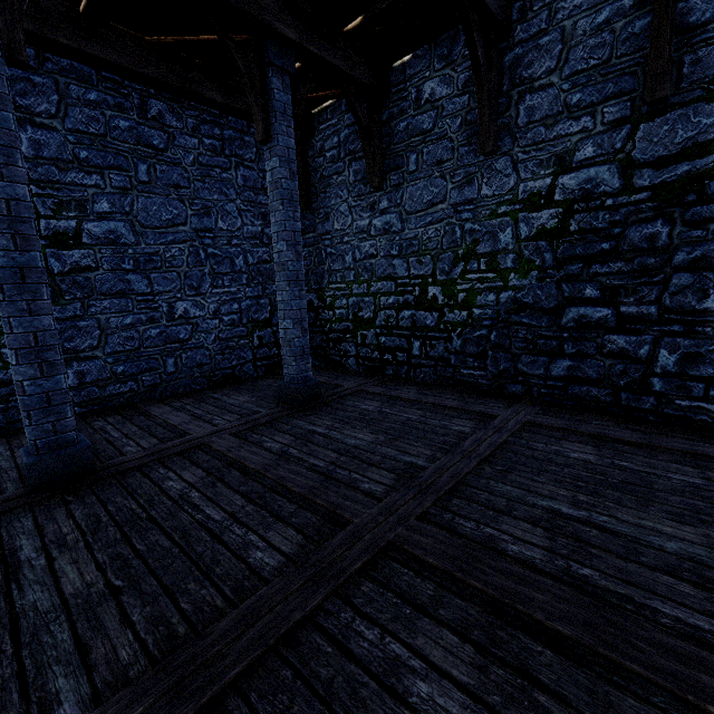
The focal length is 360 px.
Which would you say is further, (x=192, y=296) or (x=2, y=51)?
(x=192, y=296)

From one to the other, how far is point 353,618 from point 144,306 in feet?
21.5

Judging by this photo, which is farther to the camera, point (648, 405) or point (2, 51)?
point (648, 405)

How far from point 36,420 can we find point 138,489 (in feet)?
4.02

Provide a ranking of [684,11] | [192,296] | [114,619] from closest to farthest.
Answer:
[114,619], [684,11], [192,296]

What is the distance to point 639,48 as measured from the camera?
4387mm

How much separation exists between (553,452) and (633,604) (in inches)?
78.9

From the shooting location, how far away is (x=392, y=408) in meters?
5.66

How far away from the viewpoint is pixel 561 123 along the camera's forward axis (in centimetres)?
504

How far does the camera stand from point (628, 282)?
4719 millimetres

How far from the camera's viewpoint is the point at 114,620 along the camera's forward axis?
6.86ft

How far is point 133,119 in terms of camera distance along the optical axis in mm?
6301

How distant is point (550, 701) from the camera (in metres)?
1.57

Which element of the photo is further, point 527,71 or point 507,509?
point 527,71

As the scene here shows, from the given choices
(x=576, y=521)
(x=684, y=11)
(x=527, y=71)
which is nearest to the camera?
(x=576, y=521)

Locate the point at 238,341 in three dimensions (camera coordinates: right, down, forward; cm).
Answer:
(-270, -34, 812)

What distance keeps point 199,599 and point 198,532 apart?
715mm

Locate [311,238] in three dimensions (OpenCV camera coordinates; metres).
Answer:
(-1.11, -2.93, 8.80)

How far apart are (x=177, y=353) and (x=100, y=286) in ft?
5.69

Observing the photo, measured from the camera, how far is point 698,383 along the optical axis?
13.8ft

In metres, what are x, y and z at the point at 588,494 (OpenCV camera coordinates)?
(2.01, 1.20, 3.10)

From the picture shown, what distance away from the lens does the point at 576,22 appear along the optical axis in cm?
475

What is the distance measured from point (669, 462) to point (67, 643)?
5002 millimetres
